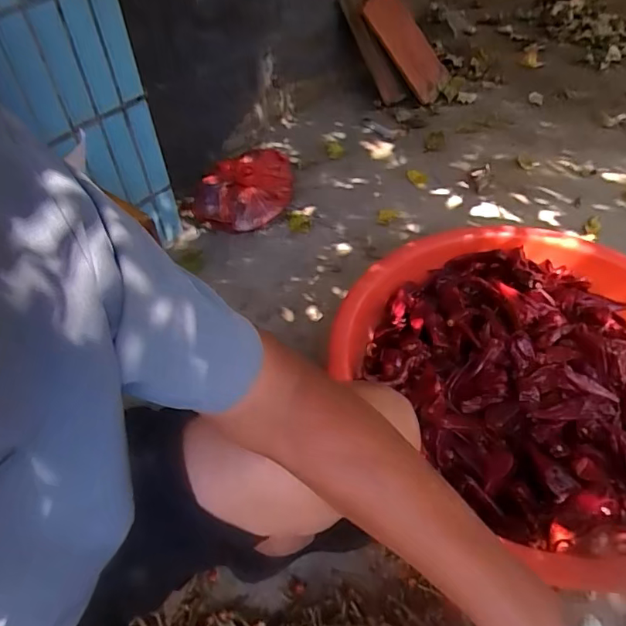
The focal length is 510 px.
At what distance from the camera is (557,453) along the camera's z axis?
64.7 cm

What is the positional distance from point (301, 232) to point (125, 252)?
99.1 cm

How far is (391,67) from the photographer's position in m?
1.529

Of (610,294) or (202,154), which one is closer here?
(610,294)

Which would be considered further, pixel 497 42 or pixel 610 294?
pixel 497 42

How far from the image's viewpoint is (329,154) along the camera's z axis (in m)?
1.447

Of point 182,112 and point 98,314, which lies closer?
point 98,314

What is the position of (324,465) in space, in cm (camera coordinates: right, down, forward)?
(0.7, 9.6, 31.8)

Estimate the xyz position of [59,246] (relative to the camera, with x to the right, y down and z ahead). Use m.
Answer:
(-0.117, -0.031, 0.234)

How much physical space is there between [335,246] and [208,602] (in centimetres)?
77.0

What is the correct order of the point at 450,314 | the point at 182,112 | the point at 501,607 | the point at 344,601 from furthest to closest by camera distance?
the point at 182,112
the point at 450,314
the point at 344,601
the point at 501,607

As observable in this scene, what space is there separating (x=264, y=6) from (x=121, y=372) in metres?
1.230

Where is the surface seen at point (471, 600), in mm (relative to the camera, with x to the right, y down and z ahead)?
(83, 150, 266)

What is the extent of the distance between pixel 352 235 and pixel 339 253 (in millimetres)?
68

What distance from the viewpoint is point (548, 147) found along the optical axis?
141.9 cm

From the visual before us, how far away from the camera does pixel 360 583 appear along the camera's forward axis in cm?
74.1

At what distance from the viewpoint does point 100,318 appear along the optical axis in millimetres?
244

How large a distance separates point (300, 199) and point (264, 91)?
0.328 meters

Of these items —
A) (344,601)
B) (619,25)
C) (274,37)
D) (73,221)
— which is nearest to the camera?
(73,221)

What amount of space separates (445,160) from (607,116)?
499 mm

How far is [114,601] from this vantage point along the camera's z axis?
43.4 cm

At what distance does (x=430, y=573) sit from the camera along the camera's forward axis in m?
0.279

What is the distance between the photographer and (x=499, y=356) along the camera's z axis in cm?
73.8
